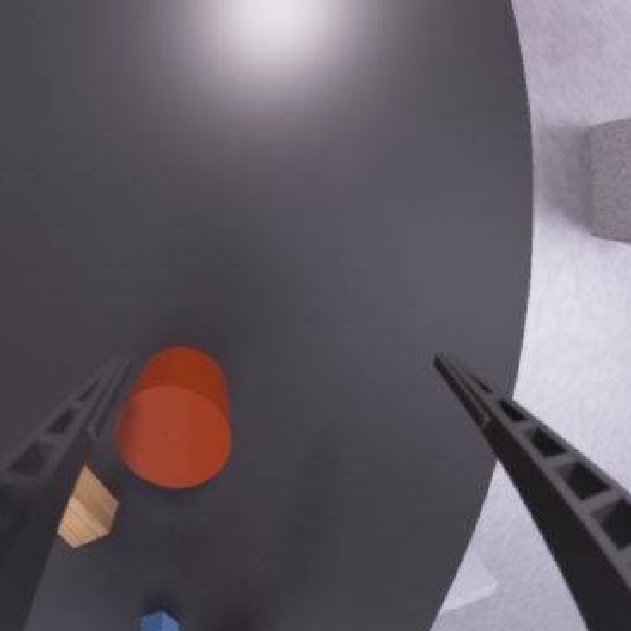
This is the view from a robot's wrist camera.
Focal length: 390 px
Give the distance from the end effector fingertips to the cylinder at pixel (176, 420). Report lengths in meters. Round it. 0.06
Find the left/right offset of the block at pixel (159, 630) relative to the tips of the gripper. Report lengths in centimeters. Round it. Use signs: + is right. -9
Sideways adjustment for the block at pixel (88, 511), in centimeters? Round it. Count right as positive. -11
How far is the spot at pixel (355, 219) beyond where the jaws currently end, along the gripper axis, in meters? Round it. 0.10
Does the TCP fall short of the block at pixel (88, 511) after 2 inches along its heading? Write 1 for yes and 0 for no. 0
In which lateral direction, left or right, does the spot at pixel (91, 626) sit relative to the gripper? left
